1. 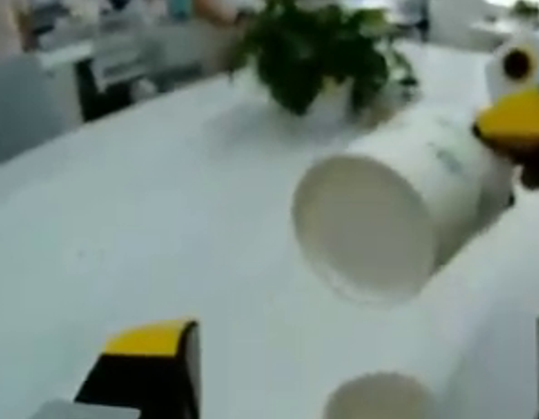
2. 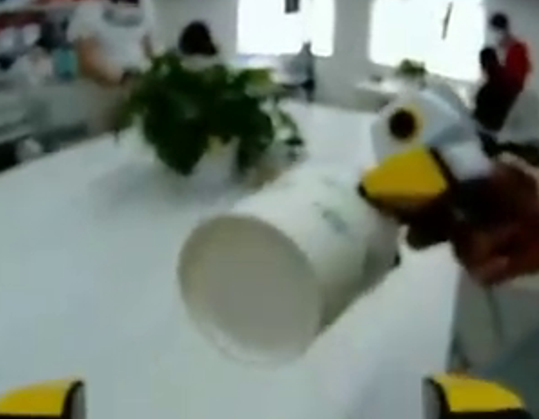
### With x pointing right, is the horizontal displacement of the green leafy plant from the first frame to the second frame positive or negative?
negative

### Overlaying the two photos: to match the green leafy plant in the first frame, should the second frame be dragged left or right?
right

